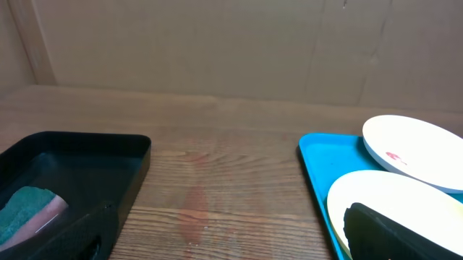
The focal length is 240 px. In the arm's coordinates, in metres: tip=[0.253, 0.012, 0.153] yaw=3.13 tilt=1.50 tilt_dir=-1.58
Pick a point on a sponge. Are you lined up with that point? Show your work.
Sponge: at (34, 206)
Where the gripper would land if lowered vertically: below the picture
Offset right in the picture ≈ -0.208 m
Offset up in the picture ≈ 0.111 m
Picture right, in the arm's axes = (cos(yaw), sin(yaw)) = (cos(3.13), sin(3.13)) = (-1.000, 0.012)
Picture up, in the arm's axes = (-sin(yaw), cos(yaw)) = (-0.012, -1.000)
Move = offset right * picture right + offset up * picture up = -0.208 * (-1.000, 0.012) + 0.111 * (-0.012, -1.000) = (0.207, -0.113) m
Goal = tip + move = (0.253, 0.012) + (0.207, -0.113) = (0.460, -0.101) m
Length of the move = sqrt(0.207^2 + (-0.113)^2) = 0.236 m
Lined up (within 0.02 m)? 0.236 >= 0.02, so no
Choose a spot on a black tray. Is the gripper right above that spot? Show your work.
Black tray: at (90, 166)
Where the gripper would land if lowered vertically: below the picture
Offset right in the picture ≈ -0.204 m
Offset up in the picture ≈ 0.210 m
Picture right, in the arm's axes = (cos(yaw), sin(yaw)) = (cos(3.13), sin(3.13)) = (-1.000, 0.012)
Picture up, in the arm's axes = (-sin(yaw), cos(yaw)) = (-0.012, -1.000)
Move = offset right * picture right + offset up * picture up = -0.204 * (-1.000, 0.012) + 0.210 * (-0.012, -1.000) = (0.201, -0.212) m
Goal = tip + move = (0.253, 0.012) + (0.201, -0.212) = (0.454, -0.200) m
Length of the move = sqrt(0.201^2 + (-0.212)^2) = 0.292 m
Lined up (within 0.02 m)? 0.292 >= 0.02, so no
